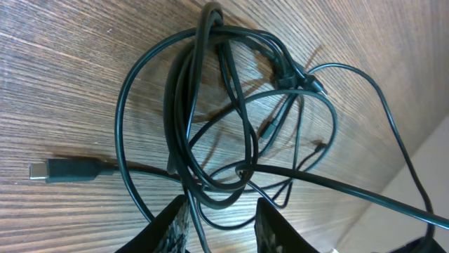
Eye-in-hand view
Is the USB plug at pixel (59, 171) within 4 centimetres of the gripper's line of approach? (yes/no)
no
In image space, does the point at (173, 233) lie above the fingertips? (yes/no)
no
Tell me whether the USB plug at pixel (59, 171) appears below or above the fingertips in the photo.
above
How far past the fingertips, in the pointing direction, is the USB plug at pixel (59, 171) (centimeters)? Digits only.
2.4
